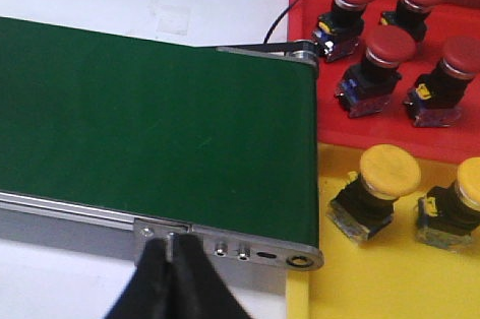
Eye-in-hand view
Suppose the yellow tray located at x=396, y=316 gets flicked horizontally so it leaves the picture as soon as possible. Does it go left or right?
Right.

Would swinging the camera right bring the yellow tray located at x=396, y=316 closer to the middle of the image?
Yes.

